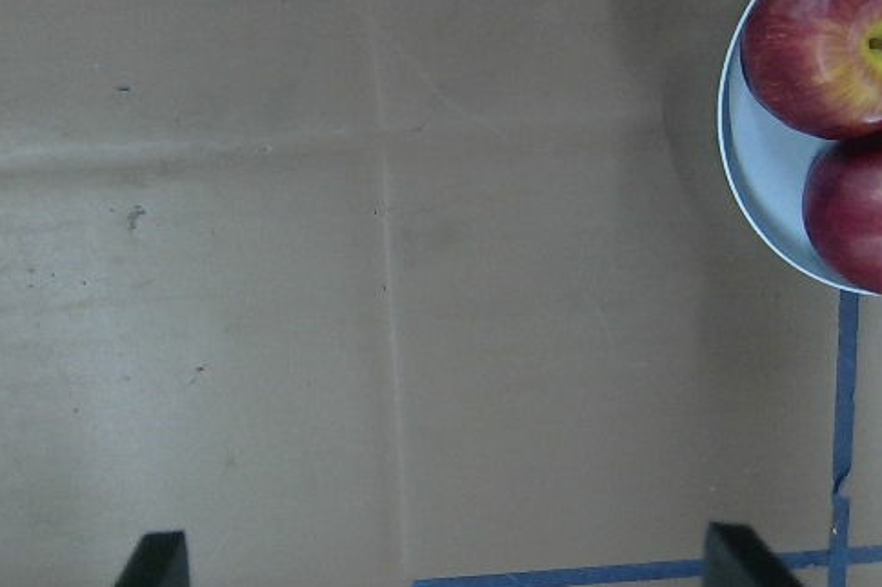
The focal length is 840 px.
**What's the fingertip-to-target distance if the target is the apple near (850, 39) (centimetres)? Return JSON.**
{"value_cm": 28.3}

